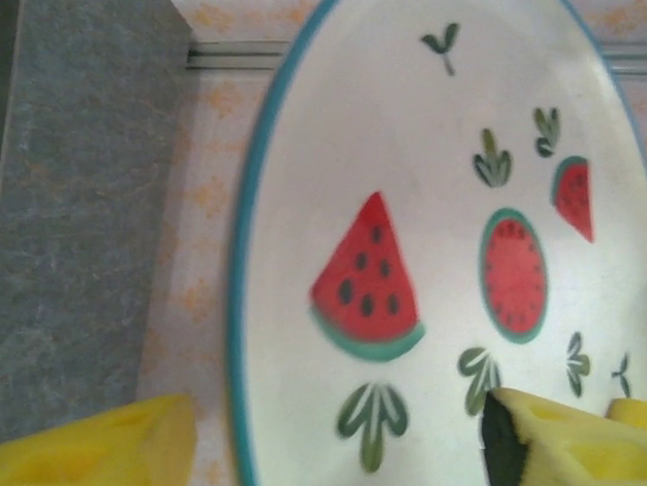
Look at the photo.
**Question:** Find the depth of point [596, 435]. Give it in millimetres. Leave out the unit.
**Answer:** 69

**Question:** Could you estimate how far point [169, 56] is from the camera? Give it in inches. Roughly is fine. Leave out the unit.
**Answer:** 22

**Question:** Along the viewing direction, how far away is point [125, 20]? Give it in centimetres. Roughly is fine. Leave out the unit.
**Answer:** 48

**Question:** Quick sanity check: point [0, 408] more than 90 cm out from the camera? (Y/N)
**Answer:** N

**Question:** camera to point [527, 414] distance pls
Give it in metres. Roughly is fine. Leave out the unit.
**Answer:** 0.08

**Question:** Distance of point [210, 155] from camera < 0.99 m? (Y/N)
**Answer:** Y

